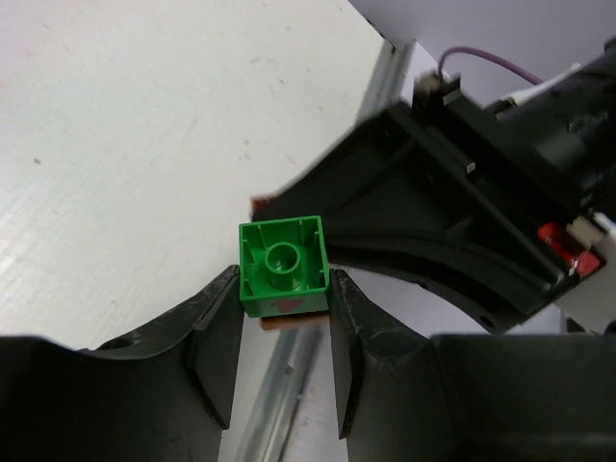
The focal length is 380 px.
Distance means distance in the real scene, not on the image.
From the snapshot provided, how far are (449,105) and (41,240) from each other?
0.257 metres

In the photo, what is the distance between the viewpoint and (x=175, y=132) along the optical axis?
0.327 meters

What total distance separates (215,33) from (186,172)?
0.540ft

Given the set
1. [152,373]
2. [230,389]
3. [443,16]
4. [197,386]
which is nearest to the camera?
[152,373]

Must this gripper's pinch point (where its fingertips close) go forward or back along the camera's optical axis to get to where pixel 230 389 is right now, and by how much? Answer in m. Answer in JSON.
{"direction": "back", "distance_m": 0.033}

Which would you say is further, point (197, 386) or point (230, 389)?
point (230, 389)

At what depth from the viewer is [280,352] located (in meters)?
0.330

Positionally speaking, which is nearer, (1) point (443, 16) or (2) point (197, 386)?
(2) point (197, 386)

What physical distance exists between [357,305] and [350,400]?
0.025 meters

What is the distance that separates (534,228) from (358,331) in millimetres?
88

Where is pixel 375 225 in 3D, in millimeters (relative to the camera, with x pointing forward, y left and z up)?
(158, -31, 4)

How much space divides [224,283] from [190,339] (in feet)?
0.143

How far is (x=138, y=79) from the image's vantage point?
0.319 meters

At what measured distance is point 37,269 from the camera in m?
0.242

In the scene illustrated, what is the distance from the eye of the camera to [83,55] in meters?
0.297

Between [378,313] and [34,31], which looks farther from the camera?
[34,31]

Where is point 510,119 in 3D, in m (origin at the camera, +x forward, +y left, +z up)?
(0.160, -0.090, 0.049)

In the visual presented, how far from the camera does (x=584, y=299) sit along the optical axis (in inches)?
5.68

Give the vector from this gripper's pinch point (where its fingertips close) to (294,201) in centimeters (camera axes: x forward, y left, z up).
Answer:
(2.3, -0.2, 3.2)

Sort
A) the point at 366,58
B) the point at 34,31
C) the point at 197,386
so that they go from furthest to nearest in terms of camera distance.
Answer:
1. the point at 366,58
2. the point at 34,31
3. the point at 197,386

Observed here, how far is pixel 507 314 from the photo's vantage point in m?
0.156

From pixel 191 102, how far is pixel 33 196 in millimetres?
155

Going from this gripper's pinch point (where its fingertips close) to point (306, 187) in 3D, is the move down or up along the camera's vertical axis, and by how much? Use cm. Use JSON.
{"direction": "up", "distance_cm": 3.9}

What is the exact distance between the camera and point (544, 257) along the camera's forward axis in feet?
0.410

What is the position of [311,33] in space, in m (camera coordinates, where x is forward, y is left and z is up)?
(0.476, -0.013, 0.256)

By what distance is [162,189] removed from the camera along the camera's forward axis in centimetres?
30.6

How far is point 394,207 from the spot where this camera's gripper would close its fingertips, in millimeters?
54
